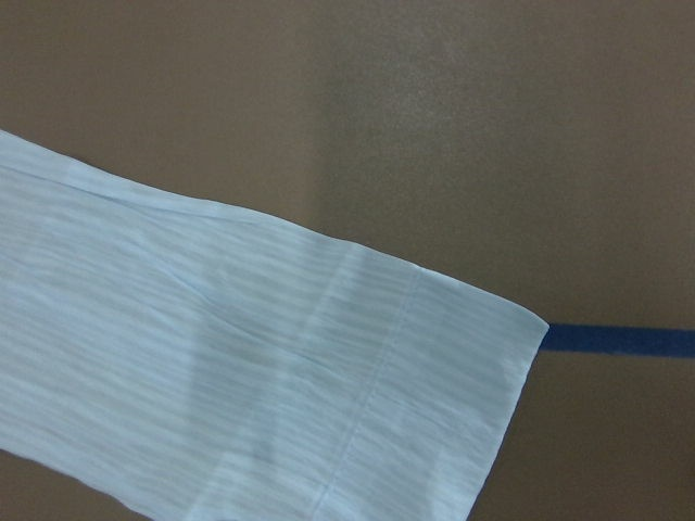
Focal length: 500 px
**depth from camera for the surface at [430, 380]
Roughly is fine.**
18 centimeters.

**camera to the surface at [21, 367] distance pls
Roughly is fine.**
20 centimeters.

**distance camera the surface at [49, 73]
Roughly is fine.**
22 centimeters.

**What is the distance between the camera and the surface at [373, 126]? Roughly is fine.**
20 centimeters.

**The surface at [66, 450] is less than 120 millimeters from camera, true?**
No.

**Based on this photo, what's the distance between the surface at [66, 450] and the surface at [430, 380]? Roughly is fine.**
14 centimeters.

